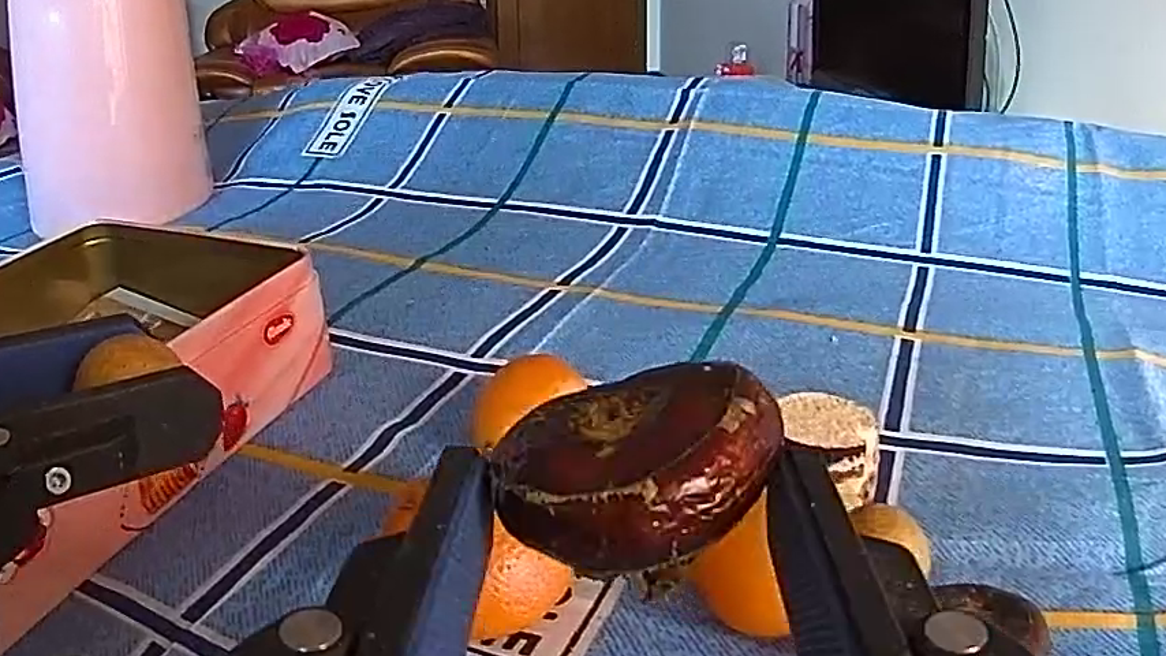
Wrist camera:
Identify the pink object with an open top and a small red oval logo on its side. It is an open pink tin box.
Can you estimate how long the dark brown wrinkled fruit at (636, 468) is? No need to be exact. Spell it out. Four centimetres.
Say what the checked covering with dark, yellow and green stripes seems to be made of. Woven fabric
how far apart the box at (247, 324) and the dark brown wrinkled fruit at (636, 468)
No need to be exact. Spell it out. Twenty centimetres.
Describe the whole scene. A gripper holds a dark, shiny, wrinkled item above a blue plaid cloth, with several orange round objects and a tan cylinder nearby. On the left are an open pink container and a tall pale pink cylinder. Brown padded furniture and a dark screen-like panel can be seen in the background.
